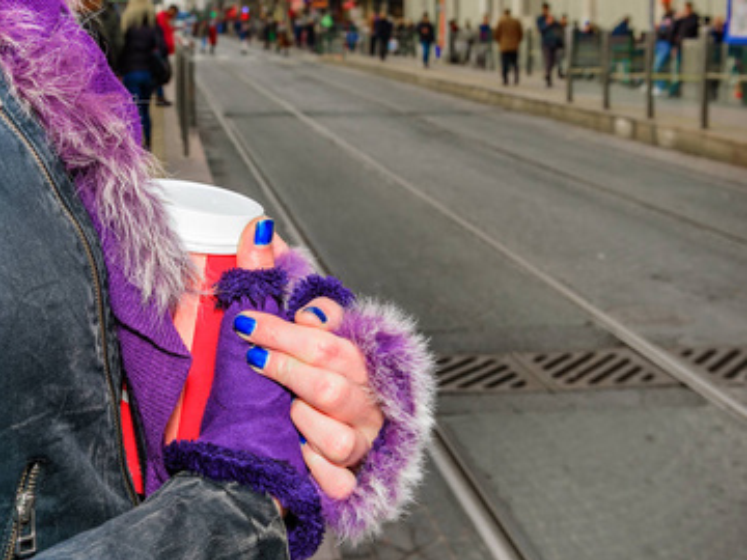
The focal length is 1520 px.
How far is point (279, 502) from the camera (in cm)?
97.4
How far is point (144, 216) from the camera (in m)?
1.027
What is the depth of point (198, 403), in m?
1.075
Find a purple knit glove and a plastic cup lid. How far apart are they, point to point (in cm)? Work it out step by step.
Purple knit glove: pixel (254, 420), depth ≈ 100.7 cm
Plastic cup lid: pixel (208, 216), depth ≈ 107.3 cm
Offset in the image plane ≈ 14.3 cm
Depth offset = 107.3 − 100.7 = 6.6 cm
Distance = √(offset in the image plane² + depth offset²) = √(14.3² + 6.6²) = 15.7 cm
